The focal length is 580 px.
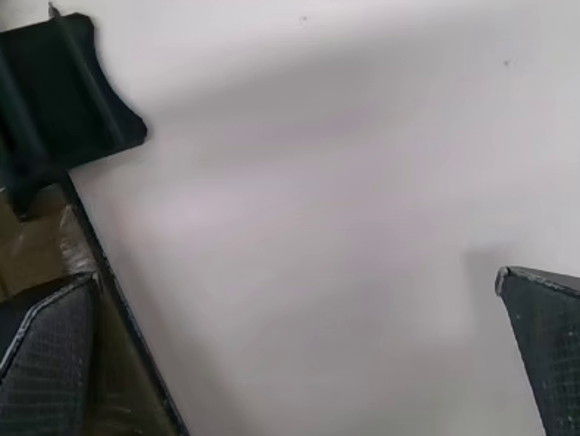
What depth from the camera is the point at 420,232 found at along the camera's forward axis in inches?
4.60

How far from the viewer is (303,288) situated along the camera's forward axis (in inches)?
4.31

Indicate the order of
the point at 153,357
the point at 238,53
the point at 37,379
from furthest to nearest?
1. the point at 238,53
2. the point at 153,357
3. the point at 37,379

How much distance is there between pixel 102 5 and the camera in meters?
0.12

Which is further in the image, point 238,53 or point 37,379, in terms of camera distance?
point 238,53

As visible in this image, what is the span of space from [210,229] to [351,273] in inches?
1.10

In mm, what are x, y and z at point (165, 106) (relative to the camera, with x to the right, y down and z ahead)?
(-25, -22, 116)

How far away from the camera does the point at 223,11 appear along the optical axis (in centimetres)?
12.8

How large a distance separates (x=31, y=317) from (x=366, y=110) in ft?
0.27

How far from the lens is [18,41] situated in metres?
0.11

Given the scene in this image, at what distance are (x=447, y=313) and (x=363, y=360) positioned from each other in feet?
0.06

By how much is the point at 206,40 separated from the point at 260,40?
0.46 inches

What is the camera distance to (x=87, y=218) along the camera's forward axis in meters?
0.10

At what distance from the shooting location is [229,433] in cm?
9.5

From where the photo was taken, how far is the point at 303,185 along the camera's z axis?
0.383 ft

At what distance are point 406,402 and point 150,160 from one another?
0.215 ft

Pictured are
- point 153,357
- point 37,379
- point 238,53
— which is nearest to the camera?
point 37,379

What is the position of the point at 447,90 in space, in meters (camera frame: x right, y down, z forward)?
(0.033, -0.027, 0.129)

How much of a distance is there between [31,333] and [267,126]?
0.221 feet

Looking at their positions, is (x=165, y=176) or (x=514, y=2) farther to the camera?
(x=514, y=2)

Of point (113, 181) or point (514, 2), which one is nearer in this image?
point (113, 181)

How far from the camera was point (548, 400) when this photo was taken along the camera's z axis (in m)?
0.09

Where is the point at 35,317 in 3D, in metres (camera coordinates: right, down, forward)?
(-0.032, 0.013, 0.070)
